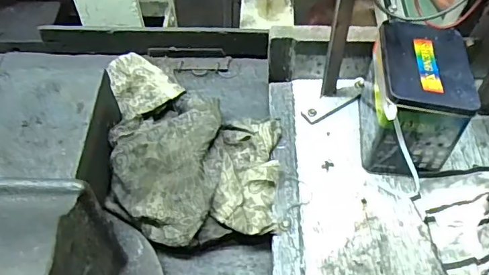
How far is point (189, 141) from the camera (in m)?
0.545
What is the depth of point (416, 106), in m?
0.502
